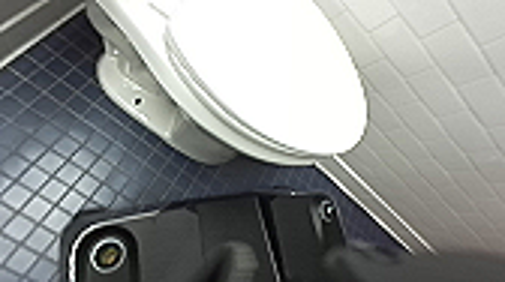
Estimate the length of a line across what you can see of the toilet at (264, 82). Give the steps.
Real span ≈ 68.9 cm
Edges: (100, 82), (359, 82)
Span in pixels = 359 − 100 = 259 px
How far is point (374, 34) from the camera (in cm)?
63.8
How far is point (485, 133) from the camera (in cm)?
71.3
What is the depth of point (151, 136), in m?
0.828
